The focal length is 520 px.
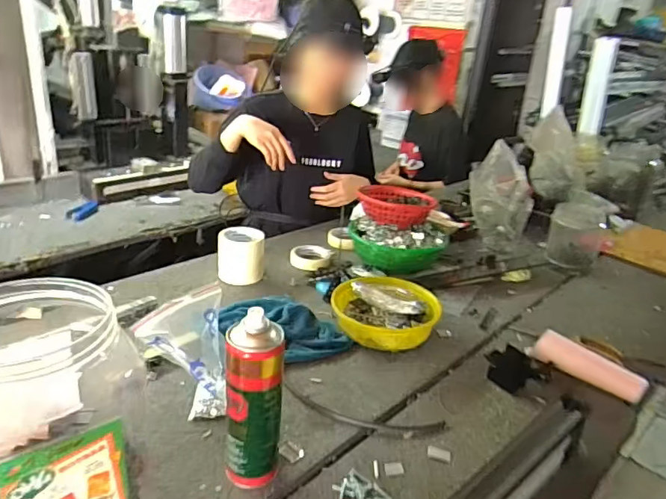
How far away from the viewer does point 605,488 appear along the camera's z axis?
218.0 centimetres

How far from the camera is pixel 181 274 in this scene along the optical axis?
1.182 m

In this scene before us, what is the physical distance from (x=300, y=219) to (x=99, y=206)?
79.2 cm

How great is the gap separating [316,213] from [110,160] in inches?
40.38

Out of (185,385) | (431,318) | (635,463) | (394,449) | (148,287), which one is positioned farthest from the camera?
(635,463)

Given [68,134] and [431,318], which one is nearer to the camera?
[431,318]

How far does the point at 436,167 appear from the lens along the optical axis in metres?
2.466

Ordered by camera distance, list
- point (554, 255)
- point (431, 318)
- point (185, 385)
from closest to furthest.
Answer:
point (185, 385), point (431, 318), point (554, 255)

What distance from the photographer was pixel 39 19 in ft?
5.902

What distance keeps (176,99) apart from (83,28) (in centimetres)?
41.7

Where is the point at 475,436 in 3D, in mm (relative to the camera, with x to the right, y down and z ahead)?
(210, 277, 762)

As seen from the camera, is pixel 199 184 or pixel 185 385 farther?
pixel 199 184

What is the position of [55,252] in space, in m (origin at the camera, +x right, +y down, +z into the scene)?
(-0.816, 0.008, 1.519)

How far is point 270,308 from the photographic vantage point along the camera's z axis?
3.172 feet

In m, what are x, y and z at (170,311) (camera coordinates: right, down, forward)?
(-0.237, 0.090, 0.753)

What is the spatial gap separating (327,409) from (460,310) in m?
0.443

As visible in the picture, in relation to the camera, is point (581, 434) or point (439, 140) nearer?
point (581, 434)

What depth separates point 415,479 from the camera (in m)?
0.673

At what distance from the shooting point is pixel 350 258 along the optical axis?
1.264 m

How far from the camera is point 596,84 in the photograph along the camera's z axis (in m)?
2.090

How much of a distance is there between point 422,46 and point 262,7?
0.799m

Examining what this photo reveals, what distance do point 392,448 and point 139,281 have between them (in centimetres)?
69.4

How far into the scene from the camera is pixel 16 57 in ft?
5.667
